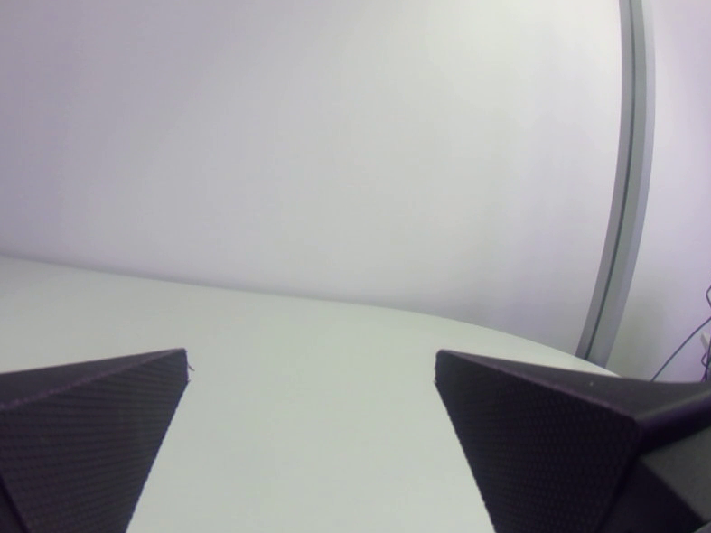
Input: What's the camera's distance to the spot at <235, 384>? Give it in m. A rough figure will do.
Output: 0.44 m
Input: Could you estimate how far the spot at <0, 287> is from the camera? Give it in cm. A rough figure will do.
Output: 53 cm
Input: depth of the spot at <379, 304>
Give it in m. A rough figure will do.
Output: 0.81 m
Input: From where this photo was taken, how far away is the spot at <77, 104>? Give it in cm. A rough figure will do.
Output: 63 cm
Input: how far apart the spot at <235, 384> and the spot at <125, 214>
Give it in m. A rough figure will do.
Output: 0.46 m
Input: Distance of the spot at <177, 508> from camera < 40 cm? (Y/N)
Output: Y
